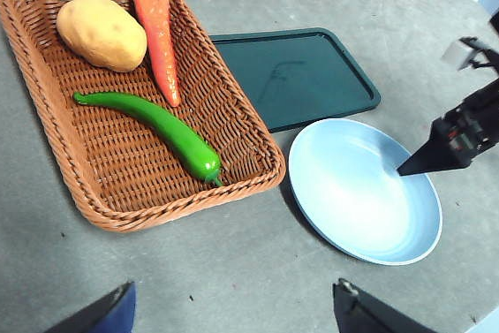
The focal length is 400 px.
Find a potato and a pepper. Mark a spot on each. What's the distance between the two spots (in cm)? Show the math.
Potato: at (102, 34), depth ≈ 38.8 cm
Pepper: at (181, 139), depth ≈ 38.1 cm
Offset in the image plane ≈ 12.6 cm
Depth offset = 38.8 - 38.1 = 0.7 cm
Straight-line distance = √(offset in the image plane² + depth offset²) = √(12.6² + 0.7²) = 12.6 cm
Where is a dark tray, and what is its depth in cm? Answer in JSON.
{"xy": [295, 75], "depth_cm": 55.0}
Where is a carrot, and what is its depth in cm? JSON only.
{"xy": [160, 45], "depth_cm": 42.4}
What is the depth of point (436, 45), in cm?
73.1
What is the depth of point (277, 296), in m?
0.380
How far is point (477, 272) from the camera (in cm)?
48.0
